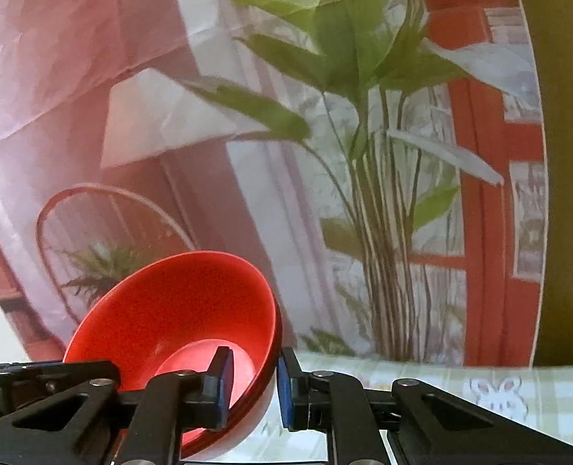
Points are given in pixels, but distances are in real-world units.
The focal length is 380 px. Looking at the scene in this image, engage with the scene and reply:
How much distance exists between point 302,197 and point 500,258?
0.276 m

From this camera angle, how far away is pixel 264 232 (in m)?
0.573

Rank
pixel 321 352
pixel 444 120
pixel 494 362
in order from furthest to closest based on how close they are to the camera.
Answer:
pixel 321 352, pixel 494 362, pixel 444 120

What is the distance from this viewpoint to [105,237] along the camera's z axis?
67.6cm

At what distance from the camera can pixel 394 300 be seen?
55.1 cm

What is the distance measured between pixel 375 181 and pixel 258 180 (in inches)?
6.20

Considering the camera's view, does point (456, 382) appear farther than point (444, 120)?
Yes

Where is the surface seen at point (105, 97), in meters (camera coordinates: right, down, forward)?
(-0.270, -0.212, 0.529)

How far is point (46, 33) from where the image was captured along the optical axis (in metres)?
0.505

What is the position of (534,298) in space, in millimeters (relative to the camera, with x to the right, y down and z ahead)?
(334, 79, 444)

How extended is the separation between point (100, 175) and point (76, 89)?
0.154 metres

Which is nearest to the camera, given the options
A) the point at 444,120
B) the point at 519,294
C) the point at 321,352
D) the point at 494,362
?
the point at 444,120

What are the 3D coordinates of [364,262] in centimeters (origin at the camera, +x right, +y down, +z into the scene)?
(10.9, 4.1, 54.1)

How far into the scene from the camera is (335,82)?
435mm

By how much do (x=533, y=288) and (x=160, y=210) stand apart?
22.20 inches

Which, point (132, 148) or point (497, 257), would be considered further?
point (132, 148)

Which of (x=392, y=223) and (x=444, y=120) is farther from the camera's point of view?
(x=392, y=223)

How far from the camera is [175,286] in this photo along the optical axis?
0.204 meters

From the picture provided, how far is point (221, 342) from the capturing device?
19.9 cm

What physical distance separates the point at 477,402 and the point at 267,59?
0.505 metres

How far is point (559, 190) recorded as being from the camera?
1.298 feet

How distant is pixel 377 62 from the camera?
0.408 metres

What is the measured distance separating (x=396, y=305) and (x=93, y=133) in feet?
1.774
